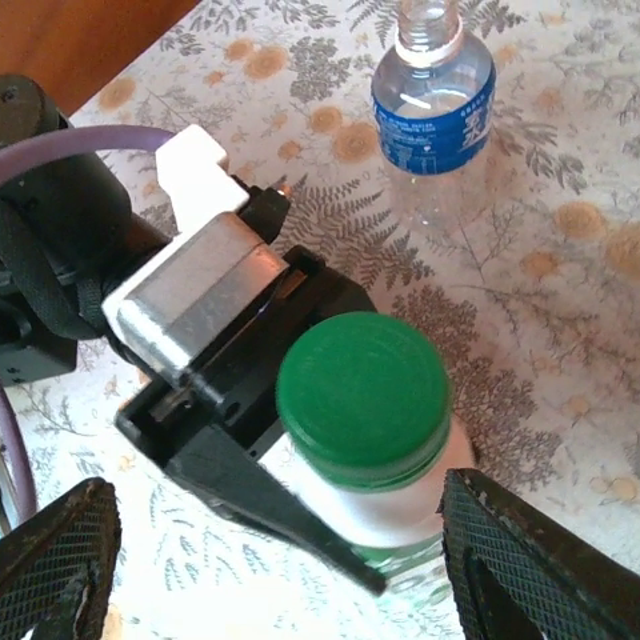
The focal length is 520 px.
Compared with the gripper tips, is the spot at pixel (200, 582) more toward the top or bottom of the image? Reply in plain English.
The spot at pixel (200, 582) is closer to the bottom edge than the gripper tips.
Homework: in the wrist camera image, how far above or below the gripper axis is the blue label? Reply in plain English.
In the gripper frame, the vertical correction needed to align with the blue label is 3.3 centimeters up.
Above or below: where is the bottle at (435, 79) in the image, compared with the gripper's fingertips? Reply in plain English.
In the image, the bottle at (435, 79) is above the gripper's fingertips.
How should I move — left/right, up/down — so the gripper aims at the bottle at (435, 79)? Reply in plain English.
To line the gripper up with the bottle at (435, 79), it should move 7.9 centimeters to the right and 6.5 centimeters up.
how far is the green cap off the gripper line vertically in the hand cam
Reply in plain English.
In the wrist camera image, the vertical offset of the green cap from the gripper's pointing line is 0.4 centimeters up.
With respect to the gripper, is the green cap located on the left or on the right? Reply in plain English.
Compared with the jaws, the green cap is off to the right.
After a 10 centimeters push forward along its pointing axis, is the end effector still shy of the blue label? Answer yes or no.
Yes.
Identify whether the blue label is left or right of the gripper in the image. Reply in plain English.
The side of the gripper that the blue label is on is the right.
